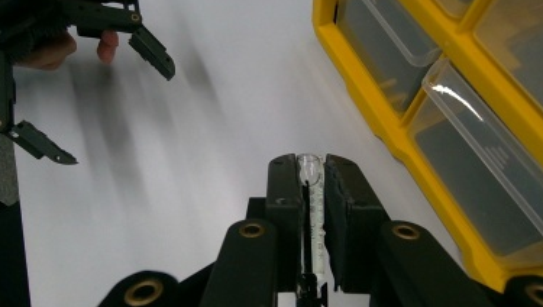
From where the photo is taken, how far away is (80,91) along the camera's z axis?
30.5 centimetres

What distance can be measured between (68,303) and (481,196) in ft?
0.960

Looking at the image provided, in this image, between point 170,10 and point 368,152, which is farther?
point 170,10

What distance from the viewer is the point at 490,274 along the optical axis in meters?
0.199

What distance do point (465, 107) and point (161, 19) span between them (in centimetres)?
30.5

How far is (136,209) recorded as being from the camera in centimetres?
25.4

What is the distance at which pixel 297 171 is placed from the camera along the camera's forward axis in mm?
94

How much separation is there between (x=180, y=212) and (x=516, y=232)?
22.6 centimetres

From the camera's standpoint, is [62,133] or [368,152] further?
[62,133]

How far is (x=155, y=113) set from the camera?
29.0 centimetres

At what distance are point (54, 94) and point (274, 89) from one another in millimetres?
212

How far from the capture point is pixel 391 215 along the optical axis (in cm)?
23.9

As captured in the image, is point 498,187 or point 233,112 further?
point 233,112

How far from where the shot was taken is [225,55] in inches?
12.30

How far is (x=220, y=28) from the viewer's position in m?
0.328

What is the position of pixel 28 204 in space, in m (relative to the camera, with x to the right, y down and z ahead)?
(-0.201, 0.042, 0.261)

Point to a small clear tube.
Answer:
(313,200)

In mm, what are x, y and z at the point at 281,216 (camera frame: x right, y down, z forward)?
(2, 15, 76)
